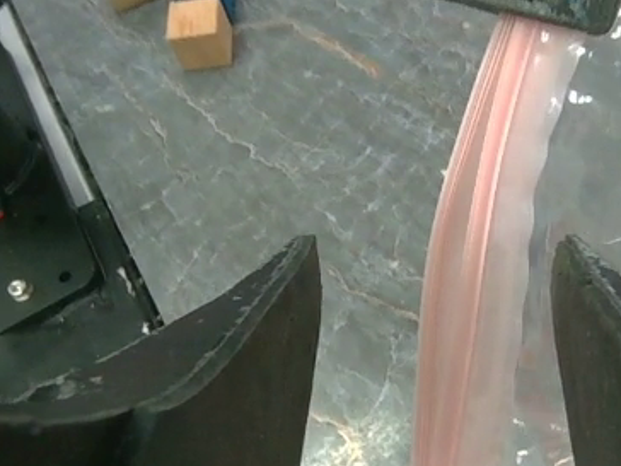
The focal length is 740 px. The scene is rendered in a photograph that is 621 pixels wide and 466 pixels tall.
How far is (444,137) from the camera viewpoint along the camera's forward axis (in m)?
0.400

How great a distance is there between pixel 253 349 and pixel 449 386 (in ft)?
0.273

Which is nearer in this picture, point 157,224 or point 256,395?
point 256,395

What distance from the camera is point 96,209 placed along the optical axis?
1.385 ft

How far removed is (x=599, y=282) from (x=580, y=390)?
0.66 inches

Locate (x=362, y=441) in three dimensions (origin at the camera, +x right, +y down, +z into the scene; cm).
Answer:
(2.5, 9.1, 33.5)

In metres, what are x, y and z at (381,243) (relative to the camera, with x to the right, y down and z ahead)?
(0.037, 0.005, 0.378)

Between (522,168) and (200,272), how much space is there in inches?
10.24

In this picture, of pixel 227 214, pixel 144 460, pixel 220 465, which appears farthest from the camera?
pixel 227 214

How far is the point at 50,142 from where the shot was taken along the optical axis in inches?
17.79

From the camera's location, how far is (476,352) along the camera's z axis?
0.534ft

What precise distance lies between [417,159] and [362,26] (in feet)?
0.346

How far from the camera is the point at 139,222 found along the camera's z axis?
1.358 feet

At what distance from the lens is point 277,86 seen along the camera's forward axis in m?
0.439

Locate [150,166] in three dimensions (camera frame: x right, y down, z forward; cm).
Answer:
(-8.6, -3.8, 43.0)

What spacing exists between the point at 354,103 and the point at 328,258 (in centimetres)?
9.8

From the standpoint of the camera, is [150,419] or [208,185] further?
[208,185]

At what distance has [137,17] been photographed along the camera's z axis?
48.9cm

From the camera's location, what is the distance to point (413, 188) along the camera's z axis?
388 mm

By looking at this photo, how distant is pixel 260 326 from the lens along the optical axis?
10.0 centimetres

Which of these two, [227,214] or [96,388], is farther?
[227,214]

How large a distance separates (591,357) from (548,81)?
0.233 feet

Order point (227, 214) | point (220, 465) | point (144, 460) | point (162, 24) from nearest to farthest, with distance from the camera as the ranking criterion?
point (144, 460) < point (220, 465) < point (227, 214) < point (162, 24)
